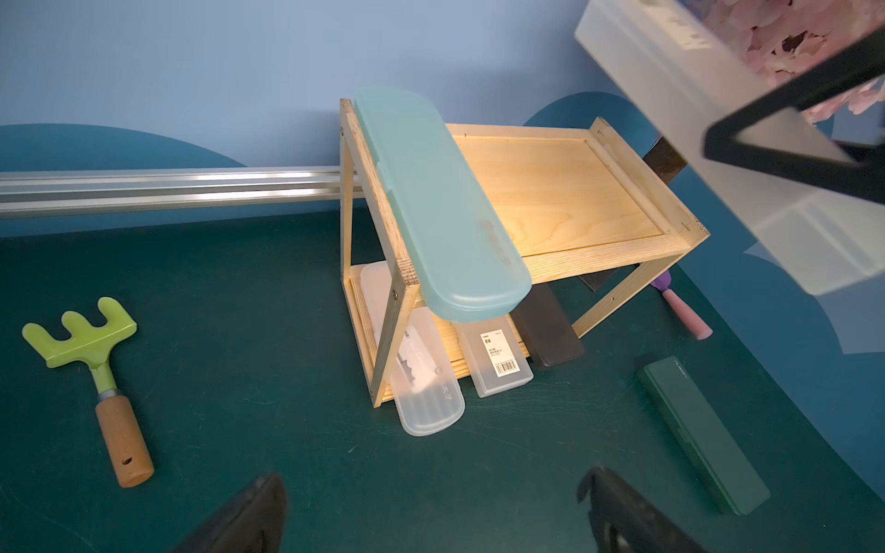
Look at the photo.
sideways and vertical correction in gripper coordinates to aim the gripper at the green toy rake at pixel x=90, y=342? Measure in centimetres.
33.9 cm to the left and 8.7 cm down

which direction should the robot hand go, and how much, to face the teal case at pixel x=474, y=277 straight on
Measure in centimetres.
2.2 cm to the right and 1.4 cm up

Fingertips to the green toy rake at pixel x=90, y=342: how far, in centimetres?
approximately 39.7 cm

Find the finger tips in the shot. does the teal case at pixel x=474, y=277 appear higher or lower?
higher

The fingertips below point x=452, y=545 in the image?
no

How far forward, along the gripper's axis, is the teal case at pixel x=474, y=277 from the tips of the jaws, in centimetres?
approximately 10.3 cm

